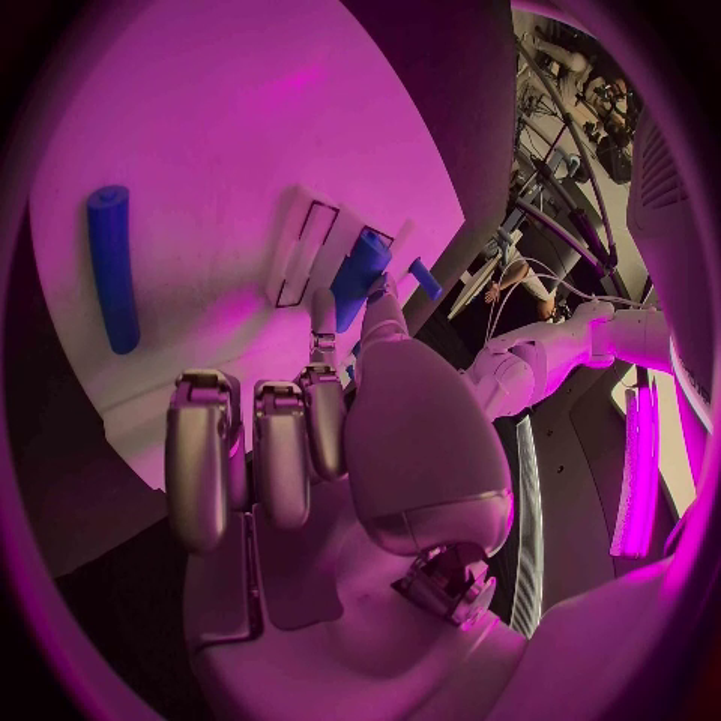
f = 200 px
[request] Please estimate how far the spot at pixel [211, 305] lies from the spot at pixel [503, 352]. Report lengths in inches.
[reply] approx 14.7 in
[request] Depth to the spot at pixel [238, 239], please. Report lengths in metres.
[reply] Depth: 0.078 m.
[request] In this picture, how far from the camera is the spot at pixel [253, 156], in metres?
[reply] 0.058 m.
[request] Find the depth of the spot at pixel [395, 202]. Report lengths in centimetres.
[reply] Maybe 13.3 cm.
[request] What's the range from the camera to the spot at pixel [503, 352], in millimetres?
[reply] I'd say 280 mm.
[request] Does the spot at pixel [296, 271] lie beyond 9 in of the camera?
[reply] no
